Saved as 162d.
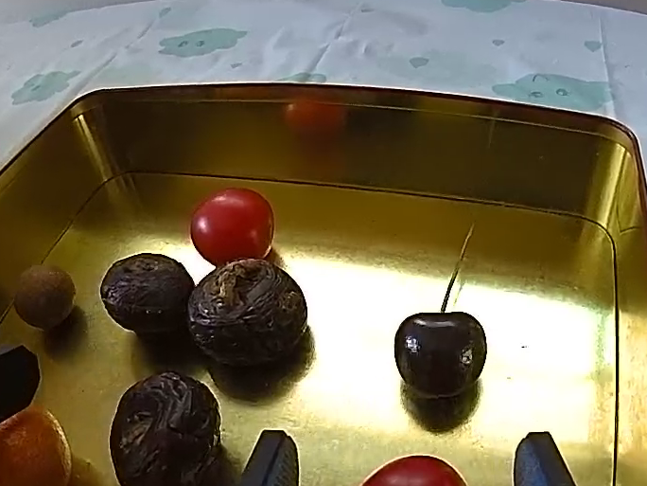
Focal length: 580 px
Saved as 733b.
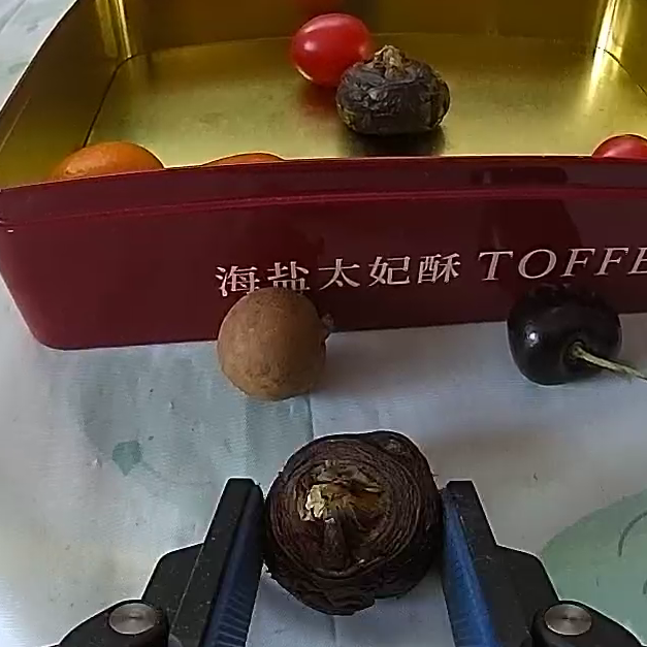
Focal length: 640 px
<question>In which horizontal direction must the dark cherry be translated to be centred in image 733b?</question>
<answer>left</answer>
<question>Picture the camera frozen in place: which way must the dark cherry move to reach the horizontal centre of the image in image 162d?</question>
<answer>left</answer>
